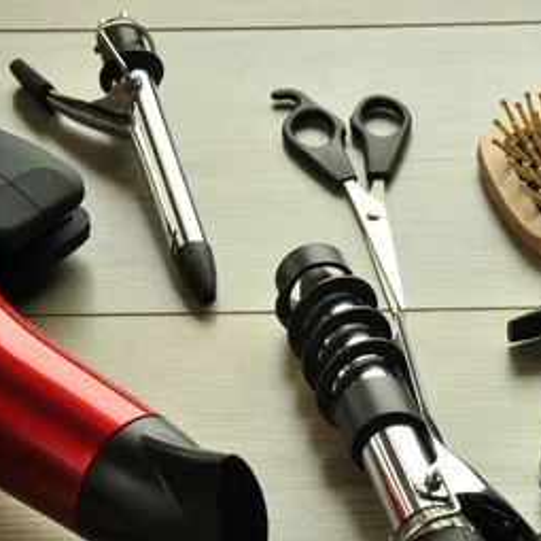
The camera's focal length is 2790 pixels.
In this picture, how far from the camera is the curling iron near (145, 134)? 4.0 ft.
Is the curling iron near (145, 134)'s width under 0.04 ft? No.
Can you tell how far the hair scissors near (346, 175) is from the camera? 4.0 ft.
